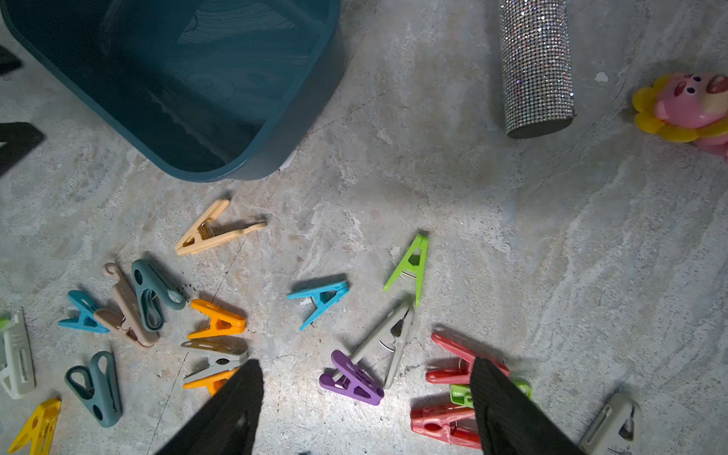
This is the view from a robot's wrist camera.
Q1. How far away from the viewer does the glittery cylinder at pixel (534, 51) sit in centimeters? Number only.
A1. 17.6

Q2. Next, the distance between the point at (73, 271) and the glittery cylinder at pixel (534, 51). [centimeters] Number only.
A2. 40.8

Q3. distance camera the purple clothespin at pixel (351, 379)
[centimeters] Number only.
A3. 20.7

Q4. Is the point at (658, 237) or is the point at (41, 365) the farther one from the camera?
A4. point at (41, 365)

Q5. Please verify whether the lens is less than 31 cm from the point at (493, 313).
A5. Yes

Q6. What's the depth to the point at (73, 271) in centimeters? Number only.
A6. 24.8

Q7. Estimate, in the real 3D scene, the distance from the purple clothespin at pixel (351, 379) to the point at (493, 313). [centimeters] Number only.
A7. 11.4

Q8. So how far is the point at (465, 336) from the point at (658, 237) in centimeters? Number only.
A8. 14.8

